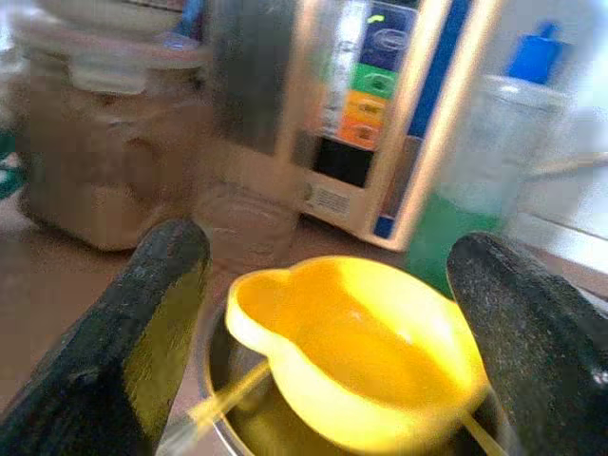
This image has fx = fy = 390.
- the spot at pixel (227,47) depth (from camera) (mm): 251
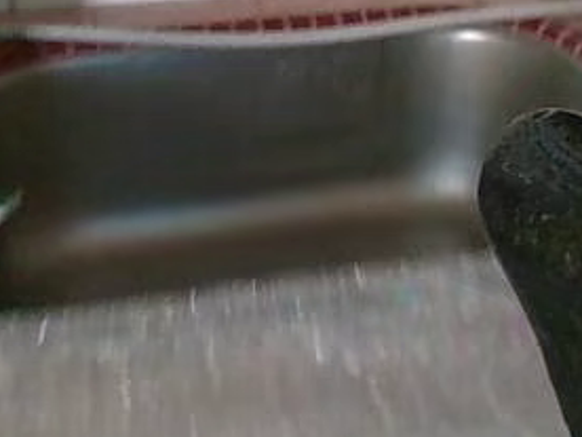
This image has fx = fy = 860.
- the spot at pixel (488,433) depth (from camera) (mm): 232
